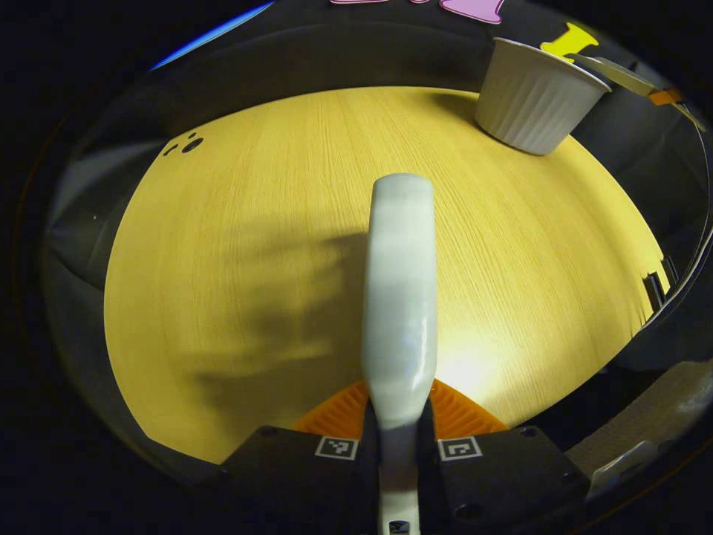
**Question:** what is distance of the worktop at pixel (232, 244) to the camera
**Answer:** roughly 8.4 inches

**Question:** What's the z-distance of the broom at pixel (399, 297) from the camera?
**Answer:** roughly 3.6 inches

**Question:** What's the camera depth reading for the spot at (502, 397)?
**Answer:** roughly 5.8 inches

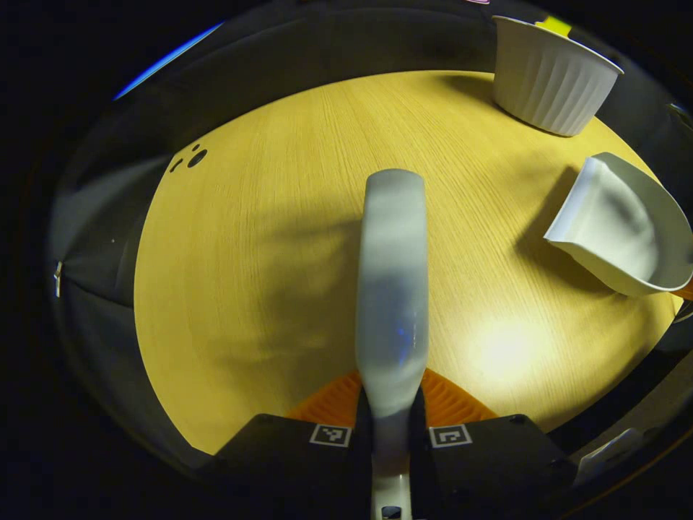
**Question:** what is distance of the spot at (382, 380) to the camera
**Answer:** roughly 3.4 inches

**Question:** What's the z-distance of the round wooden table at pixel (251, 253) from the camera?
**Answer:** roughly 8.2 inches

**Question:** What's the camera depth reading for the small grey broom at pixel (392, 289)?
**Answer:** roughly 3.7 inches

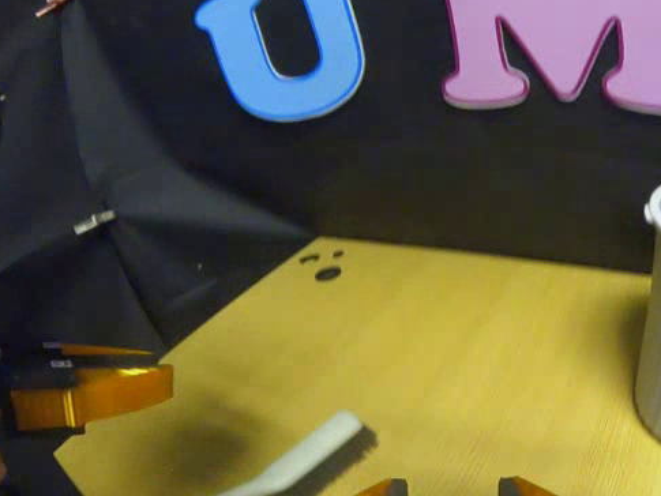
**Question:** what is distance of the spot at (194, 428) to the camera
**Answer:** roughly 21.3 inches

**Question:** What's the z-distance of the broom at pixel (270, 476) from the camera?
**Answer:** roughly 13.8 inches

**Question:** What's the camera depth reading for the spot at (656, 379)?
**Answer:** roughly 11.5 inches

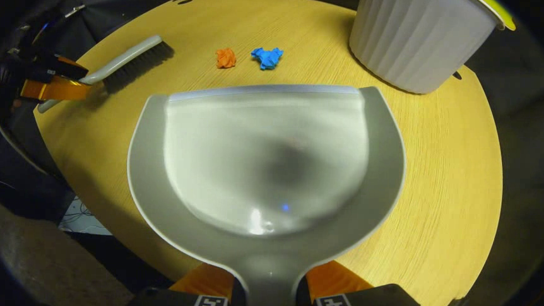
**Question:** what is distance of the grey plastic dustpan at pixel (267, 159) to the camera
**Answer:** roughly 6.6 inches

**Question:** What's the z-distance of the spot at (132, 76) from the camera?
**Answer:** roughly 10.7 inches

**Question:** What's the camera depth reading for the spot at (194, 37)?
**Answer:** roughly 13.0 inches

